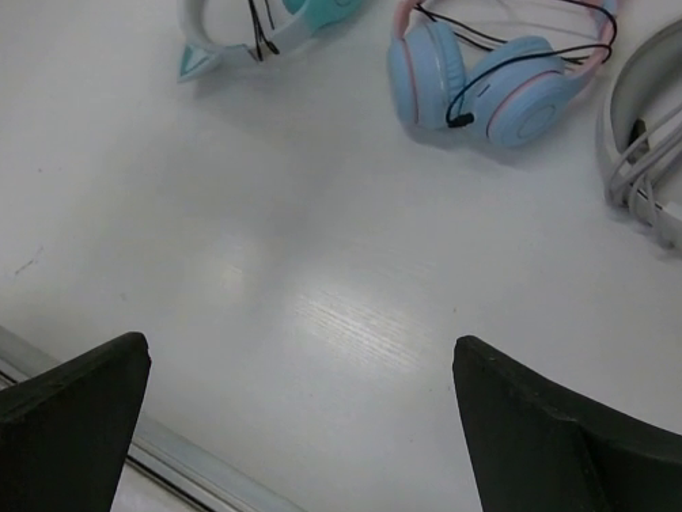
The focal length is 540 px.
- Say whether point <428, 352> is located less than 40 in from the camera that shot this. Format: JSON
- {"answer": true}
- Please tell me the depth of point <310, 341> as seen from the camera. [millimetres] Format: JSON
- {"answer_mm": 447}
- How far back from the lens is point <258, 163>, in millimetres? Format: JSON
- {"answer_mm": 508}
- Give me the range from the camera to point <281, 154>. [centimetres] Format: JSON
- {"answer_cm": 50.6}
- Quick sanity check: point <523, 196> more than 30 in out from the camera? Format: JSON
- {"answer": false}
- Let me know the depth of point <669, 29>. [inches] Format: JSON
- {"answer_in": 16.5}
